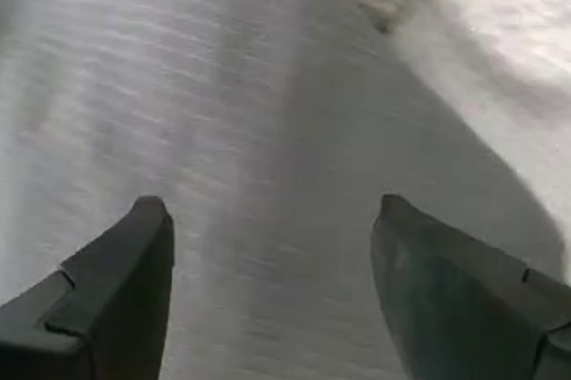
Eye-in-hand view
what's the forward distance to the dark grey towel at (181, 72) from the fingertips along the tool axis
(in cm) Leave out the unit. 4.0
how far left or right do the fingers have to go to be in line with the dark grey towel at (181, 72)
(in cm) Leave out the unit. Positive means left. 1.9
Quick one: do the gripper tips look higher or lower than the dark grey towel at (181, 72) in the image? lower
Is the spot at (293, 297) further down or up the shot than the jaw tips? down
